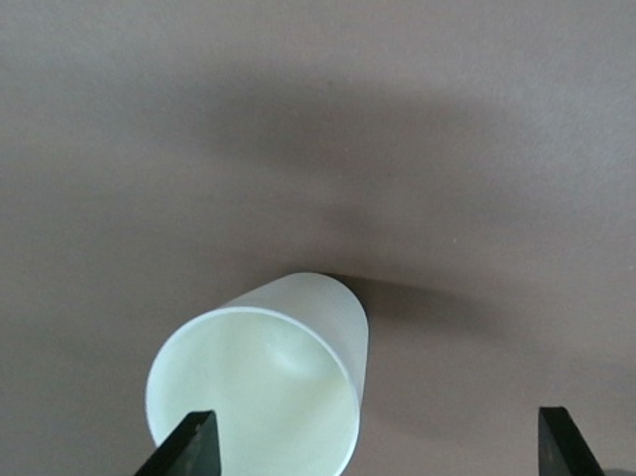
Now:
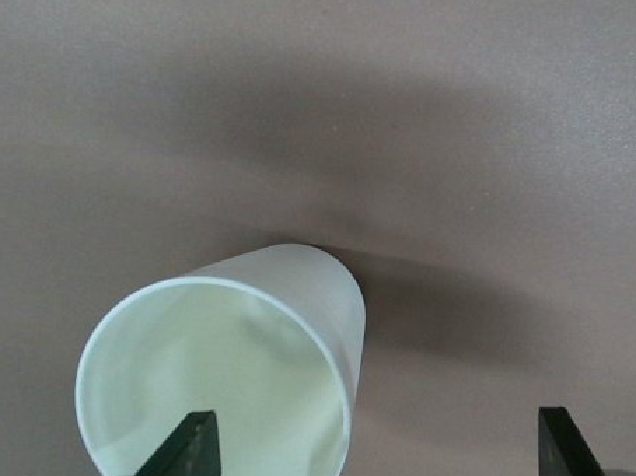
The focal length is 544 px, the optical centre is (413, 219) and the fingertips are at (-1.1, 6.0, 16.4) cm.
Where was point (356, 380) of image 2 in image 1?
[362, 383]
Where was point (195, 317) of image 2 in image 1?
[230, 339]
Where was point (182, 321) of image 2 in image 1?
[221, 344]
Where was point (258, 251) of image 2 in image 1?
[277, 280]
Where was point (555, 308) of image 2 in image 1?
[539, 309]
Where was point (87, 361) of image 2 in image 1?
[153, 382]
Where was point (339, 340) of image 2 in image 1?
[350, 351]
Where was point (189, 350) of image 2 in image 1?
[227, 366]
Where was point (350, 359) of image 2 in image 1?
[359, 365]
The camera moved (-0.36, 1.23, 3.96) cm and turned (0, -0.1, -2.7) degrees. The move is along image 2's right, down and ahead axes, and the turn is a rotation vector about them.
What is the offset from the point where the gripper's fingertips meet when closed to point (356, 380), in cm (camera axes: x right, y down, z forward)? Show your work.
In image 1: (362, 383)
Lens distortion: small
Without the rotation = (362, 383) rotated by (0, 0.1, 2.7) degrees = (355, 380)
Disparity in x = 355 - 356 = -1 px, too small to triangulate
Depth ≈ 16.8 cm
Right of the camera = (x - centre x) * depth / focal length = (356 - 413) * 16.8 / 544 = -1.8 cm
Down from the camera = (y - centre y) * depth / focal length = (380 - 219) * 16.8 / 544 = 5.0 cm
Offset = (right, down, depth) - fingertips = (-1.8, 5.0, 16.8) - (-1.1, 6.0, 16.4) = (-0.7, -1.0, 0.4) cm
Between the fingers? maybe
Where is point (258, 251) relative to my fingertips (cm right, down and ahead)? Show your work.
In image 1: (277, 280)
Lens distortion: small
Without the rotation = (277, 280) rotated by (0, 0.1, 2.7) degrees = (275, 274)
Disparity in y = 274 - 251 = 23 px
Pixels from centre = 274 - 219 = 55 px
Depth = (focal length * move down - pixels from centre * move ahead) / disparity = (544 * 1.23 - 55 * 3.96) / 23 = (669.12 - 217.8) / 23 = 451.32 / 23 = 19.6 cm
Right of the camera = (x - centre x) * depth / focal length = (258 - 413) * 19.6 / 544 = -5.6 cm
Down from the camera = (y - centre y) * depth / focal length = (251 - 219) * 19.6 / 544 = 1.2 cm
Offset = (right, down, depth) - fingertips = (-5.6, 1.2, 19.6) - (-1.1, 6.0, 16.4) = (-4.5, -4.8, 3.2) cm
Between the fingers? no
